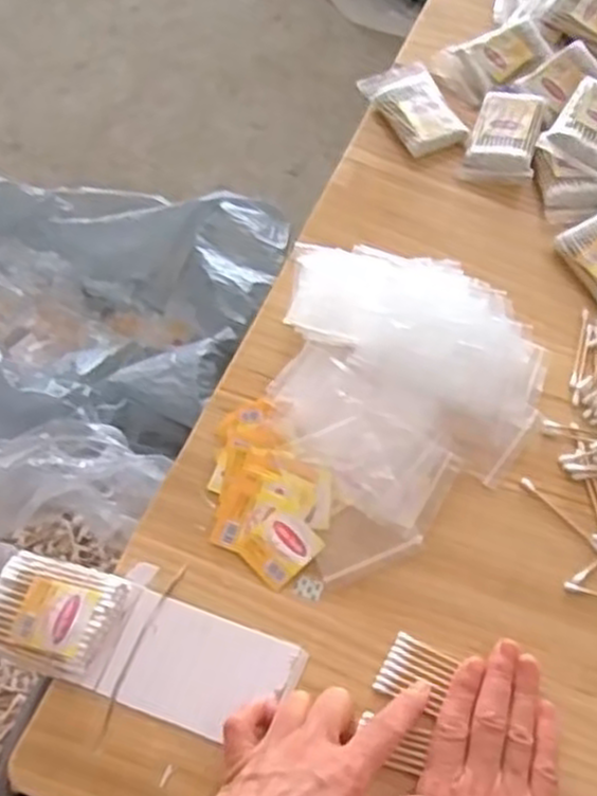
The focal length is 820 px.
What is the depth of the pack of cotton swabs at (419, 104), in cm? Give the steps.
Endpoints: (389, 68), (444, 148)
True size ≈ 8.1 cm
Apparent size = √((444 − 389)² + (148 − 68)²) = 97 px
Depth = focal length × true size ÷ apparent size = 820 × 8.1 ÷ 97 = 68.5 cm
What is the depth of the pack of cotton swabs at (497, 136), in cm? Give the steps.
Endpoints: (510, 92), (493, 180)
True size ≈ 7.3 cm
Apparent size = √((510 − 493)² + (180 − 92)²) = 90 px
Depth = focal length × true size ÷ apparent size = 820 × 7.3 ÷ 90 = 66.5 cm
